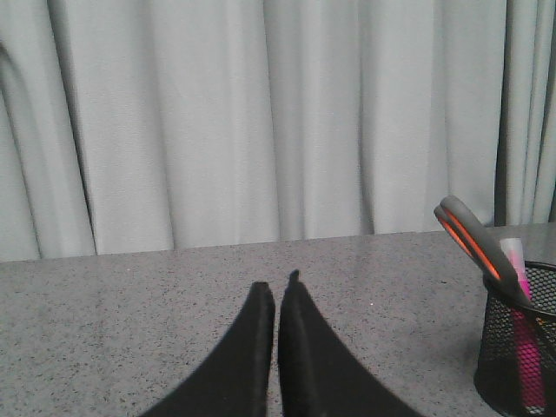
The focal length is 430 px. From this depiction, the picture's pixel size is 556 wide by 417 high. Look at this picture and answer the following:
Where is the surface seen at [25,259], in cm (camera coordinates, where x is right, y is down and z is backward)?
(-34.1, 9.2, -58.3)

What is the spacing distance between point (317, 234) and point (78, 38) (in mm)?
412

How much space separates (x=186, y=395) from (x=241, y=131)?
524 millimetres

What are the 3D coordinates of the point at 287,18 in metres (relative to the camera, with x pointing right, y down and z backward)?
(0.011, -0.231, -0.577)

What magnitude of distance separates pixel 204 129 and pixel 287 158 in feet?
0.42

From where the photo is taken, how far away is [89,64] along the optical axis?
52.0cm

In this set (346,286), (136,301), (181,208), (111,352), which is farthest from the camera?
(181,208)

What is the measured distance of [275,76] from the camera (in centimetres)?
60.2

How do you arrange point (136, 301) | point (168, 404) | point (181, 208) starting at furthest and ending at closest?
point (181, 208) > point (136, 301) > point (168, 404)

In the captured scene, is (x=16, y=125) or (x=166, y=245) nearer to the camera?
(x=16, y=125)

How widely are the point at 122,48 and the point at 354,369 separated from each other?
54.1 centimetres

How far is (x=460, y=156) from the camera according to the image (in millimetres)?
708

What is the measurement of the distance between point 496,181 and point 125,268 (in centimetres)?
61.0

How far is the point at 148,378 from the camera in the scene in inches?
14.40

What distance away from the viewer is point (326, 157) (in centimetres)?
62.4

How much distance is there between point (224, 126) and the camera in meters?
0.59

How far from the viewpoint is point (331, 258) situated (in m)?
0.59

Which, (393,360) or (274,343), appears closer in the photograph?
(274,343)

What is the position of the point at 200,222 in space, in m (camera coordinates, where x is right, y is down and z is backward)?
(-0.117, 0.047, -0.639)

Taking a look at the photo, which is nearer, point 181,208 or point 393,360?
point 393,360

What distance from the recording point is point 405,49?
60.0 cm

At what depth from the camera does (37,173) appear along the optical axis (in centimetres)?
55.1

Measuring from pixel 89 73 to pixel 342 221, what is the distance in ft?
1.33
